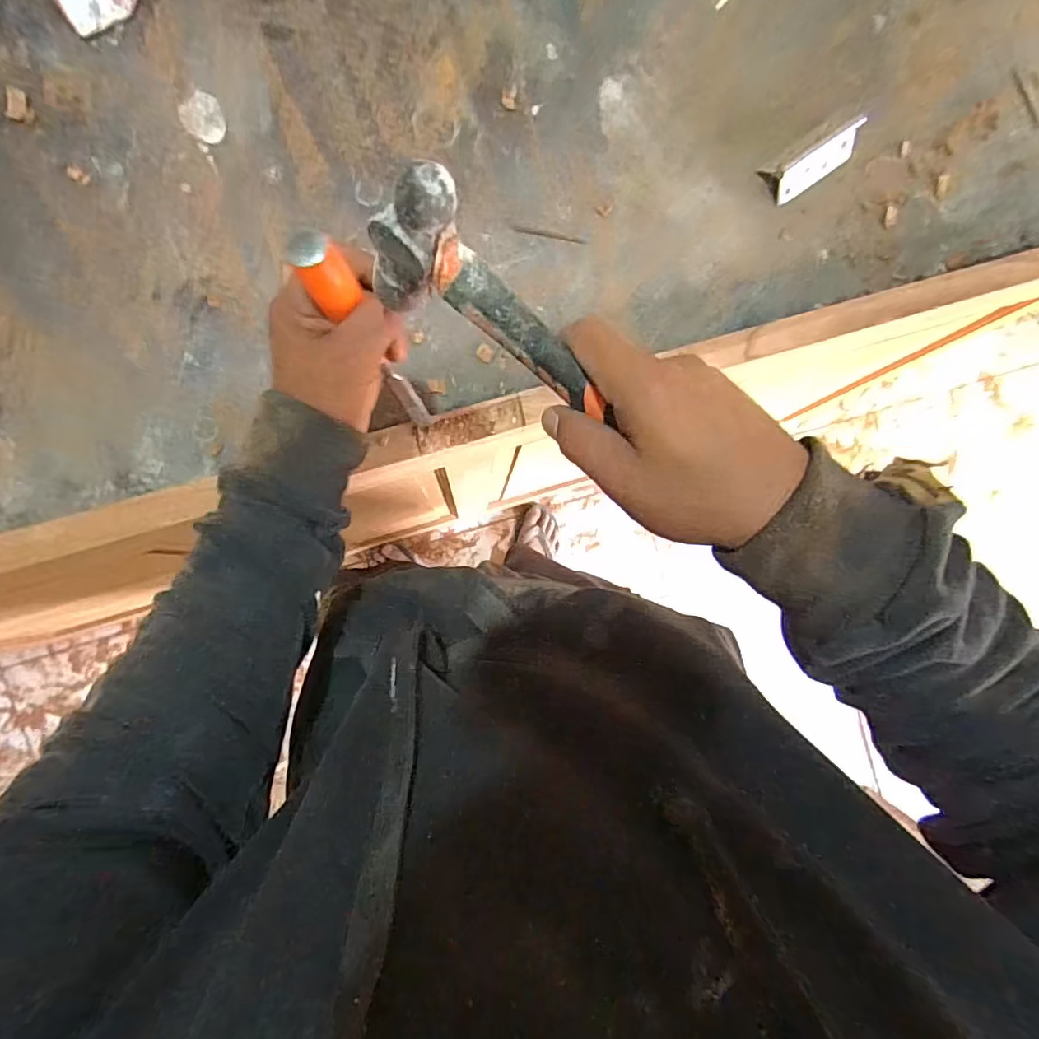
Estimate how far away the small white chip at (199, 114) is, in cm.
50.6
